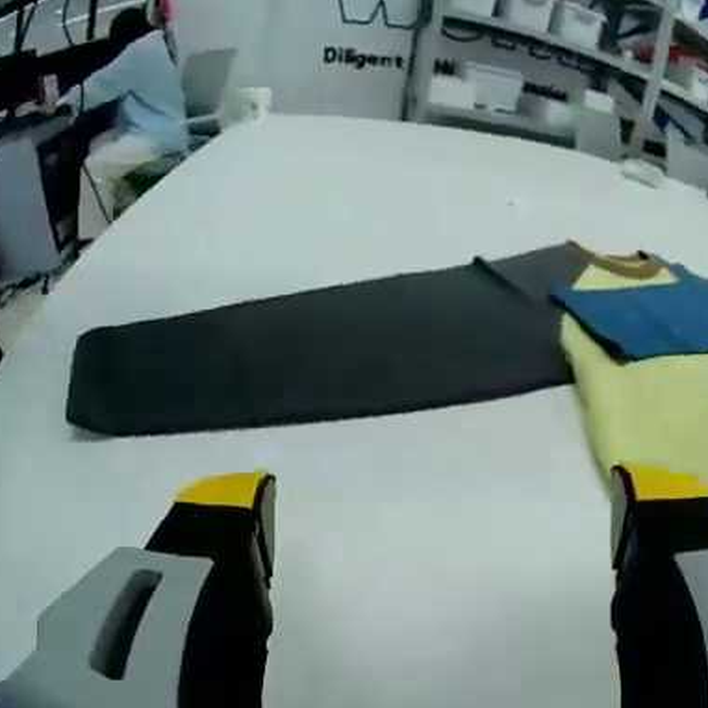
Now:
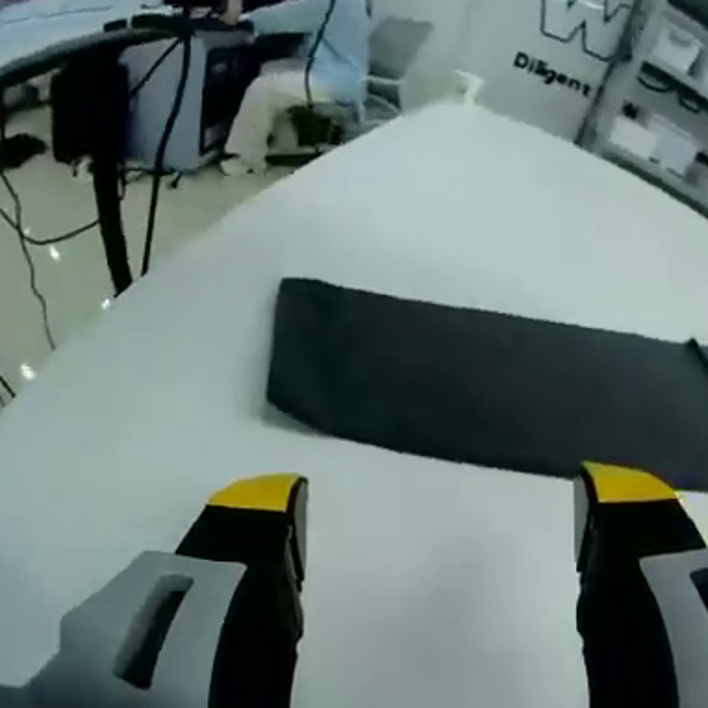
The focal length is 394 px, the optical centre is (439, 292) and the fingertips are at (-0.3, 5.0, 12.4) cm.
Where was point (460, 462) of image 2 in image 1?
[240, 428]
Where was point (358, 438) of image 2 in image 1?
[145, 432]
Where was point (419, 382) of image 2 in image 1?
[185, 377]
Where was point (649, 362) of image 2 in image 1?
[420, 294]
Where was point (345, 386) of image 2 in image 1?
[128, 397]
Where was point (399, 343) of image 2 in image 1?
[169, 353]
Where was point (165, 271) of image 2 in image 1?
[7, 365]
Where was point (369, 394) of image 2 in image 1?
[145, 398]
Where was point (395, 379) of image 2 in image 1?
[165, 380]
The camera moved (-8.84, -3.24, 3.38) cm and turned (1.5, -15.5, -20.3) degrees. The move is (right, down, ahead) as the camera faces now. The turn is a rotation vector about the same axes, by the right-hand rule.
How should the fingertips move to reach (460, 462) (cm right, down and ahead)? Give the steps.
In image 1: (240, 428)
Lens distortion: too large to triangulate
Depth ≈ 15.3 cm
Right of the camera ≈ 0.9 cm
Down from the camera ≈ 7.1 cm
Offset = (right, down, depth) − fingertips = (0.9, 7.1, 15.3) − (-0.3, 5.0, 12.4) = (1.2, 2.1, 2.9) cm
Between the fingers? no
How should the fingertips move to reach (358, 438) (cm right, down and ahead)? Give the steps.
In image 1: (145, 432)
Lens distortion: too large to triangulate
Depth ≈ 14.5 cm
Right of the camera ≈ -3.2 cm
Down from the camera ≈ 5.7 cm
Offset = (right, down, depth) − fingertips = (-3.2, 5.7, 14.5) − (-0.3, 5.0, 12.4) = (-2.9, 0.7, 2.1) cm
Between the fingers? no
